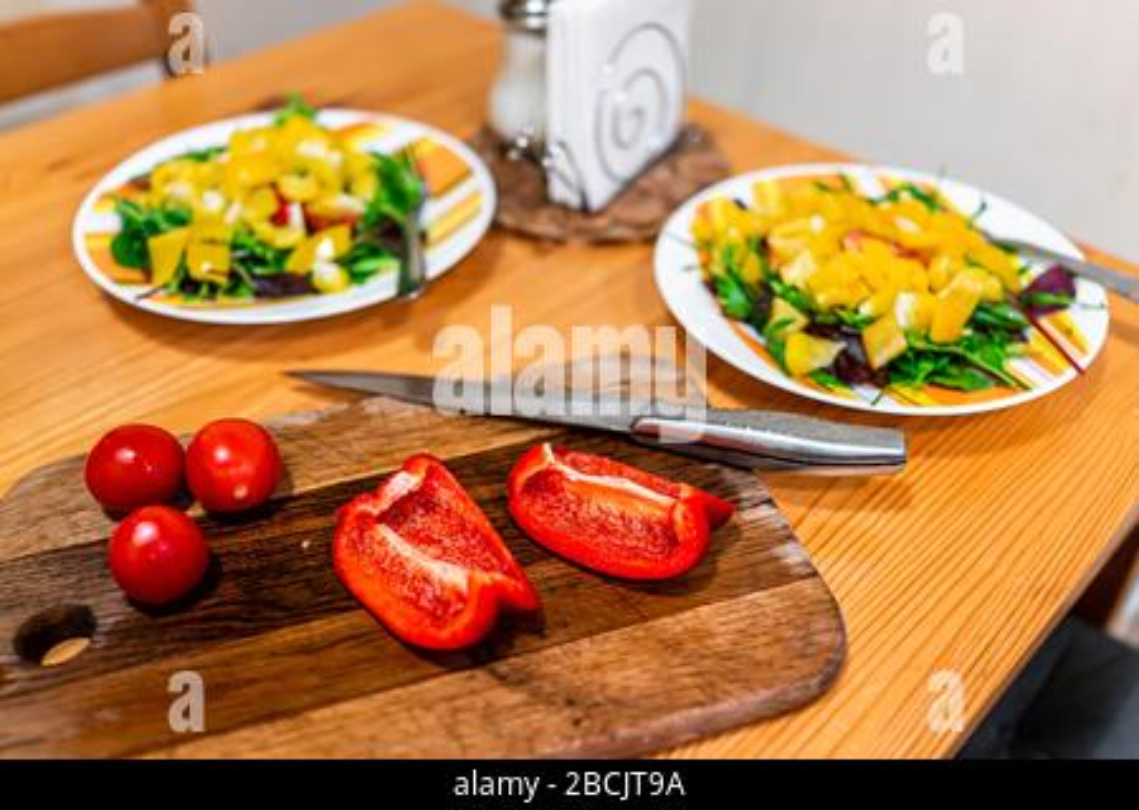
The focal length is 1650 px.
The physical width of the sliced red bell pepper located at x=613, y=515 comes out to 0.04 m.
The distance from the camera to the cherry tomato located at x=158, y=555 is 0.57 m.
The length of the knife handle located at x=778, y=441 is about 0.10 m.
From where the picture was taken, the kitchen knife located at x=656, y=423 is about 0.64 m away.
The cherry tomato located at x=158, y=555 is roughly 0.03 m across.
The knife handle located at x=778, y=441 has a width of 0.02 m.
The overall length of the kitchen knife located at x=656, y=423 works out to 0.24 m.
